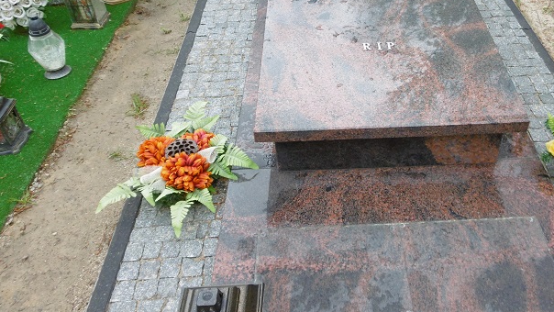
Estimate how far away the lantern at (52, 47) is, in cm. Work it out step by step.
Edge pixels: (28, 20), (66, 76)
Real span ≈ 27.6 cm
Apparent span = √((66 - 28)² + (76 - 20)²) = 68 px
Focal length ≈ 510 px
Depth = focal length · real span / apparent span = 510 · 27.6 / 68 = 207.0 cm
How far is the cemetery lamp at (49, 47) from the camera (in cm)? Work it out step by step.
Edge pixels: (29, 19), (66, 75)
Real span ≈ 27.8 cm
Apparent span = √((66 - 29)² + (75 - 19)²) = 67 px
Depth = focal length · real span / apparent span = 510 · 27.8 / 67 = 211.6 cm
